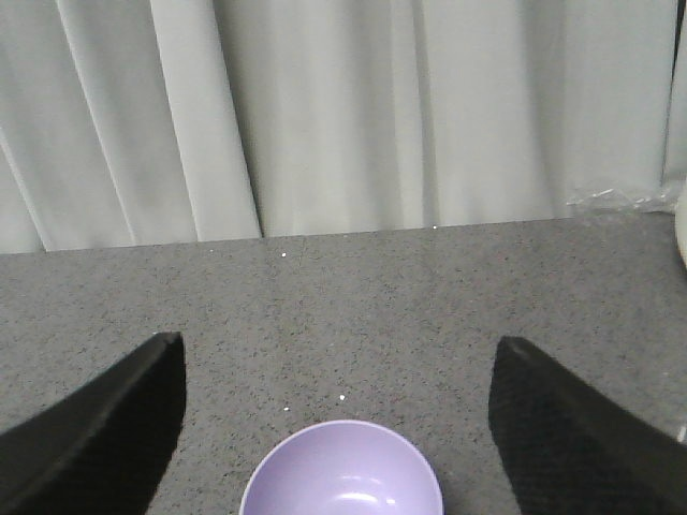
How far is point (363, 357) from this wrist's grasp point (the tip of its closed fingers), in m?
0.437

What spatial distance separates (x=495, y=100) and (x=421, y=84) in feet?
0.313

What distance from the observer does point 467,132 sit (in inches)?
27.92

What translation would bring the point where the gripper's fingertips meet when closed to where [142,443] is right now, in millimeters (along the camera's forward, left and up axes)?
(-26, 35, -5)

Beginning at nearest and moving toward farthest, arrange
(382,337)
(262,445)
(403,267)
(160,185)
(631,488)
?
(631,488) < (262,445) < (382,337) < (403,267) < (160,185)

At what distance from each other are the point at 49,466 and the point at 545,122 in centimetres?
72.4

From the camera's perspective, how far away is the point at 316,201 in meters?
0.766

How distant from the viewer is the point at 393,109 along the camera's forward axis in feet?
2.291

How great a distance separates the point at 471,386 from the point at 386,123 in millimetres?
361

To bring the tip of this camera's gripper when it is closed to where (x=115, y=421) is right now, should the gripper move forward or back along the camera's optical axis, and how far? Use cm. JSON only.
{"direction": "back", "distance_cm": 3.7}

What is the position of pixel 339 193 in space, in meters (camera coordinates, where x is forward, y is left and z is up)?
(0.754, 0.005, 0.069)

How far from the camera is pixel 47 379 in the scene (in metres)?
0.568

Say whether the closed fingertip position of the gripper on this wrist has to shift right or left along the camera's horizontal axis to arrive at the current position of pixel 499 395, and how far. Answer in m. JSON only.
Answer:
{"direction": "right", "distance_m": 0.034}

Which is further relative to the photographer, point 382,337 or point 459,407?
point 382,337

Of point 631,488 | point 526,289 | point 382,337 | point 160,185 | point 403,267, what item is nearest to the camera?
point 631,488

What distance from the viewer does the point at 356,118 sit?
2.295 ft

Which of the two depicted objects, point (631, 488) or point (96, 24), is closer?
point (631, 488)

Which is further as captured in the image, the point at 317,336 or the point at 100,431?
the point at 317,336

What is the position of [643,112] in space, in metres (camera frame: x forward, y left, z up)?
(0.687, -0.382, 0.167)

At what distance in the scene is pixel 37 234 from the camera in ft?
2.619

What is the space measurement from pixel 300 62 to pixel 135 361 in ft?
2.075

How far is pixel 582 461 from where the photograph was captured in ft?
0.268

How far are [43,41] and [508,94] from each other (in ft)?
1.900

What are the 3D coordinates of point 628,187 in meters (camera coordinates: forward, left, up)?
(0.741, -0.392, 0.077)

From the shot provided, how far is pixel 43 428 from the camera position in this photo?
7.8 centimetres

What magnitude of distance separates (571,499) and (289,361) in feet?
1.595

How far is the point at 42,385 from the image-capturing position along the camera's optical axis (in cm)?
56.1
